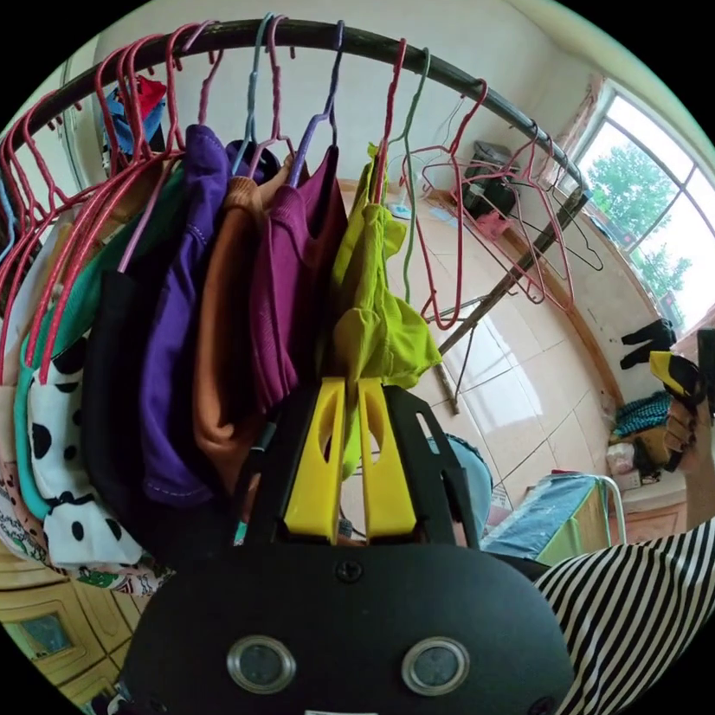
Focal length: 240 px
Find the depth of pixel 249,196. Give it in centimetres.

approx. 16.7 cm

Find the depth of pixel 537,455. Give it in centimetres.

approx. 154.5 cm

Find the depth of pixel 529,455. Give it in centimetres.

approx. 153.3 cm

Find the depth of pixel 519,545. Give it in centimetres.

approx. 77.8 cm

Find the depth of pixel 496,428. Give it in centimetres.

approx. 160.4 cm

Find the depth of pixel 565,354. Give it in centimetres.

approx. 217.1 cm

